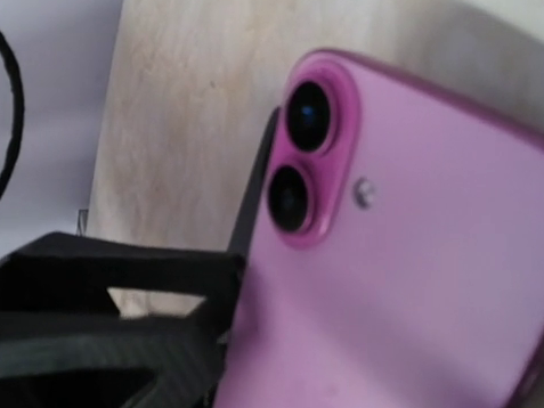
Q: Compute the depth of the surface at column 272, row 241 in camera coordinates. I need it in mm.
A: Around 130 mm.
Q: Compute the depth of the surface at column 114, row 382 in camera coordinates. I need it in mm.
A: Around 178 mm.
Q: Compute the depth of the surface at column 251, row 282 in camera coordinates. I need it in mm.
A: Around 140 mm.
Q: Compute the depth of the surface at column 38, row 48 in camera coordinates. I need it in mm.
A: Around 493 mm.
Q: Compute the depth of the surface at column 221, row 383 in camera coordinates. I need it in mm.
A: Around 155 mm.
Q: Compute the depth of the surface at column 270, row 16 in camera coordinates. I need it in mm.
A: Around 195 mm.
